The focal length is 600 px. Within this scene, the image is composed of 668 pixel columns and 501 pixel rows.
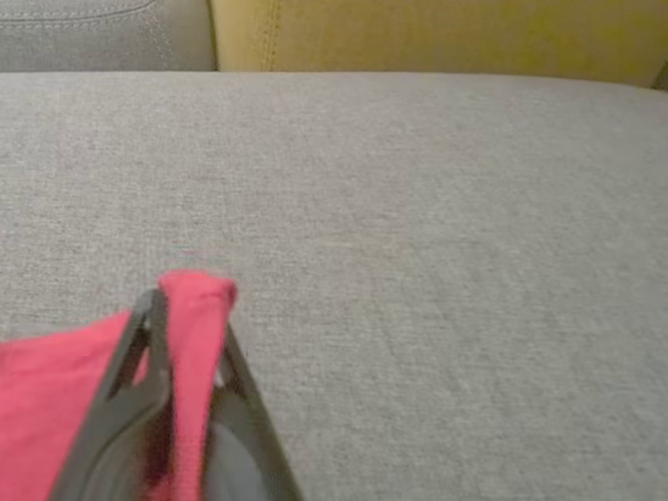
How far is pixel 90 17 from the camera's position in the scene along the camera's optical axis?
1.341 feet

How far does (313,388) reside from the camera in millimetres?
161

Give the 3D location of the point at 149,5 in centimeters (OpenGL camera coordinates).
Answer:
(-13.6, 18.6, -43.7)

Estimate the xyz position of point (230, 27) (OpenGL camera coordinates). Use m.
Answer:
(-0.071, 0.158, -0.424)

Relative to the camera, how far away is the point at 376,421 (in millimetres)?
158

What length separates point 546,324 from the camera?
7.74 inches

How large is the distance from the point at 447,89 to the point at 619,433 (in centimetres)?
18.6

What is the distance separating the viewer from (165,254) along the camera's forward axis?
0.600 feet

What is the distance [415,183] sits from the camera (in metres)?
0.240

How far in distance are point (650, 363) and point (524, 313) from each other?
0.034 metres

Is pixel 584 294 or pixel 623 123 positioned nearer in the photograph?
pixel 584 294

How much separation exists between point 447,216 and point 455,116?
3.09 inches

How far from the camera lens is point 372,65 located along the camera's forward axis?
1.369ft

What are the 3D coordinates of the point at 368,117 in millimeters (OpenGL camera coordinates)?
(14, 58, -277)

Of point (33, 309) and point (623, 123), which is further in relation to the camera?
point (623, 123)

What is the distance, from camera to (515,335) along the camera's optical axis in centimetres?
19.1

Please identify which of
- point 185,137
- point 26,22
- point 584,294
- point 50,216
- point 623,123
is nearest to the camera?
point 50,216

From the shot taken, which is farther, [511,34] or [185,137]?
[511,34]

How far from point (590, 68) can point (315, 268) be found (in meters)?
0.340

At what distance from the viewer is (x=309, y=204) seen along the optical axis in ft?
0.715

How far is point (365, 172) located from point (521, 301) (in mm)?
73

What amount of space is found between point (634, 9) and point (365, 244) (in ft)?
1.048

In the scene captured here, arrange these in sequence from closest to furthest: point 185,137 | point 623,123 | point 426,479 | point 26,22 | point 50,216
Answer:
1. point 426,479
2. point 50,216
3. point 185,137
4. point 623,123
5. point 26,22
